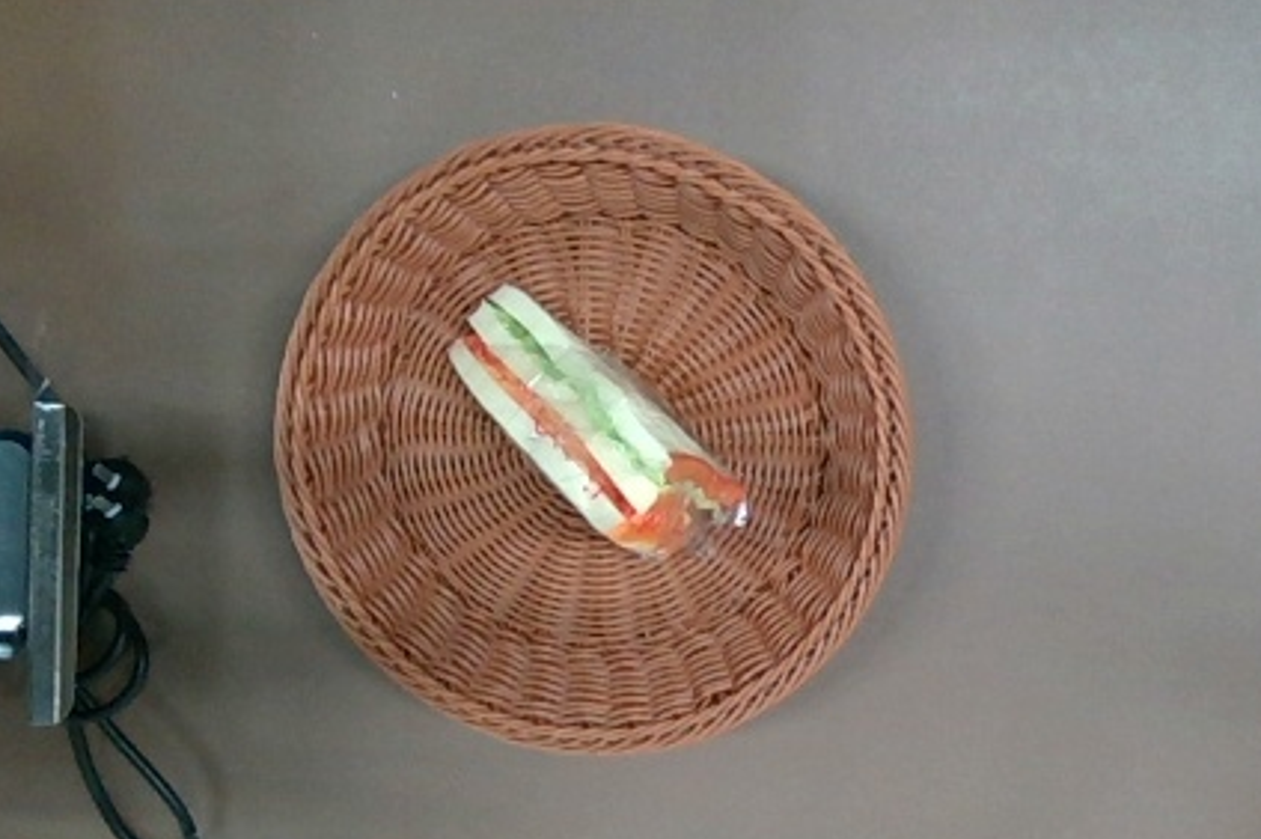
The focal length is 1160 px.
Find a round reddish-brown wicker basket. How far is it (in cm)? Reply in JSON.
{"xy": [394, 590], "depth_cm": 56.8}
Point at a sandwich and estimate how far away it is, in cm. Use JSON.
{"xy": [599, 420], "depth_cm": 47.9}
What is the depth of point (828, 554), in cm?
56.4
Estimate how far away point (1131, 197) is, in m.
0.557
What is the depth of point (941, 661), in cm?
61.3
